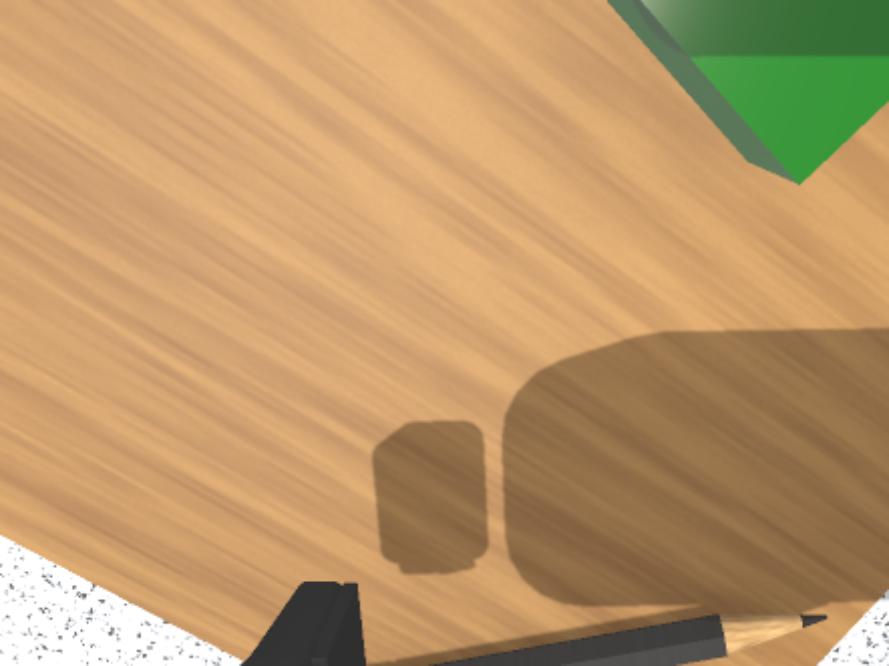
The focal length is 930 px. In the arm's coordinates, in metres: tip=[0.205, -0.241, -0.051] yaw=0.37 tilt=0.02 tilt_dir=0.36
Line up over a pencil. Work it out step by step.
Pencil: pixel (574, 660)
Going straight down, the gripper lands at: (615, 532)
Error right in the image ≈ -0.008 m
Error up in the image ≈ -0.025 m
Image right, in the arm's axes = (cos(yaw), sin(yaw)) = (cos(0.37), sin(0.37)) = (0.932, 0.362)
Image up, in the arm's axes = (-sin(yaw), cos(yaw)) = (-0.362, 0.932)
Move = error right × image right + error up × image up = -0.008 × (0.932, 0.362) + (-0.025) × (-0.362, 0.932) = (0.002, -0.026) m
Goal = tip + move = (0.205, -0.241) + (0.002, -0.026) = (0.207, -0.267) m
Distance to move = √(0.002² + (-0.026)²) = 0.026 m
Lined up to begin with (within 0.02 m)? 0.026 ≥ 0.02, so no
